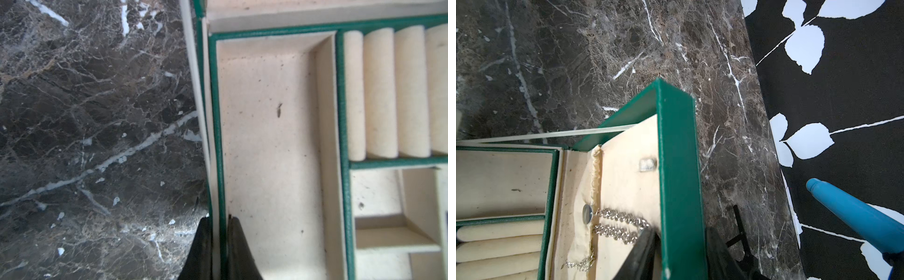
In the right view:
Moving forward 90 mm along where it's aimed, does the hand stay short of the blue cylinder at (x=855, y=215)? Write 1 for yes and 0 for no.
0
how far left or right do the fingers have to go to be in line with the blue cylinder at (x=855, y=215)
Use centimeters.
Something like 20.4 cm right.
